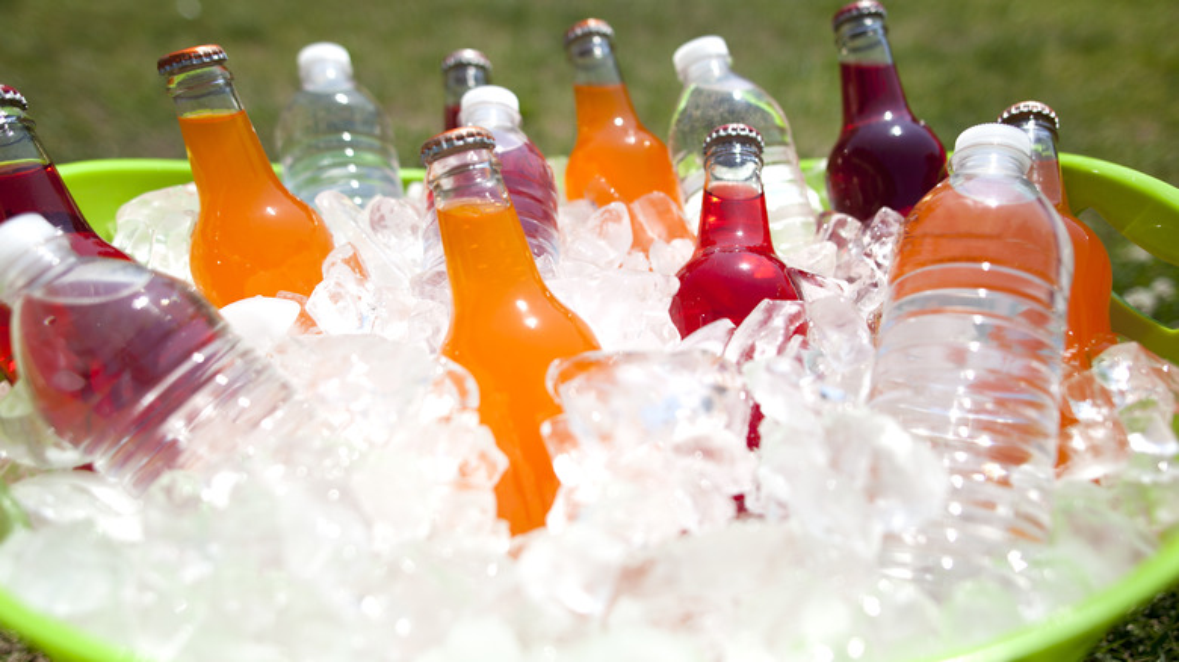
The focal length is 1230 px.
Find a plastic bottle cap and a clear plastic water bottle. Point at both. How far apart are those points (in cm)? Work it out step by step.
Plastic bottle cap: pixel (993, 138), depth: about 51.1 cm
Clear plastic water bottle: pixel (980, 355), depth: about 46.6 cm
Gap across the image: about 9.2 cm
Depth gap = 51.1 - 46.6 = 4.5 cm
Straight-line distance = sqrt(gap across the image^2 + depth gap^2) = sqrt(9.2^2 + 4.5^2) = 10.2 cm
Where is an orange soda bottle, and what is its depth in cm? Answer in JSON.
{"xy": [501, 315], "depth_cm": 47.9}
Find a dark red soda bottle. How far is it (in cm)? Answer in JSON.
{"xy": [730, 239], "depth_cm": 54.7}
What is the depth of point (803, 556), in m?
0.41
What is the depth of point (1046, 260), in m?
0.48
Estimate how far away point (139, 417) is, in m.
0.46
